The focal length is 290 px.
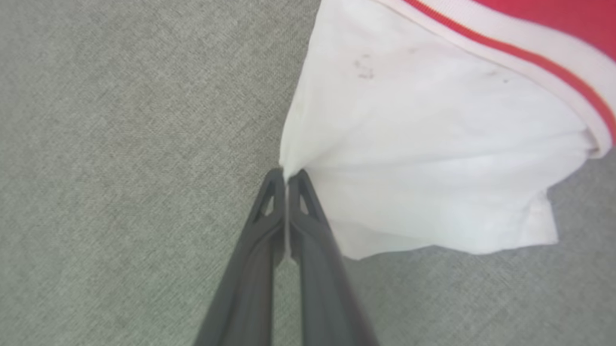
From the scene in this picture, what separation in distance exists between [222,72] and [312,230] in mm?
99

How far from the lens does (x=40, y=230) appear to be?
14.2 cm

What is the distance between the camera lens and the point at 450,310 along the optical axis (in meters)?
0.125

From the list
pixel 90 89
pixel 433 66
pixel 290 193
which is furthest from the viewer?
pixel 90 89

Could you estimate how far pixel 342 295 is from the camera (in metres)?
0.061

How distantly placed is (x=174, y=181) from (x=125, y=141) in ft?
0.113

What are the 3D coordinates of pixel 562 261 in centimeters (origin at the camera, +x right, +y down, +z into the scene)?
(10.7, 3.7, 12.4)

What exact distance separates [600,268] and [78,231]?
239 millimetres

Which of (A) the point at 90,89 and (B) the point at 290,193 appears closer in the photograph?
(B) the point at 290,193

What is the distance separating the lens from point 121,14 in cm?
15.0

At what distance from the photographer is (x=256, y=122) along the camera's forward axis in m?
0.134

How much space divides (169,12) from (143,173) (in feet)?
0.281

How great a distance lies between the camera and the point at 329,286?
0.064 metres

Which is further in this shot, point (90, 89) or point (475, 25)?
point (90, 89)

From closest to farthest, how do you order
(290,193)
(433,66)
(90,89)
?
(290,193)
(433,66)
(90,89)

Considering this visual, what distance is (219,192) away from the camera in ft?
0.438

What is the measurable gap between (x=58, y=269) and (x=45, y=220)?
0.085ft

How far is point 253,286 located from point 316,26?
112mm

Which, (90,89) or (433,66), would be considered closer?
(433,66)

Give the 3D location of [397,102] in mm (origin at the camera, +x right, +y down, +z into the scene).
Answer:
(35, -27, 112)

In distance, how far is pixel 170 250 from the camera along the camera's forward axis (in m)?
0.134

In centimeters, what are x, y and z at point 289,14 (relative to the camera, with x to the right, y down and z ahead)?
(-0.9, -7.8, 13.7)

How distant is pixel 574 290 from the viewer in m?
0.124
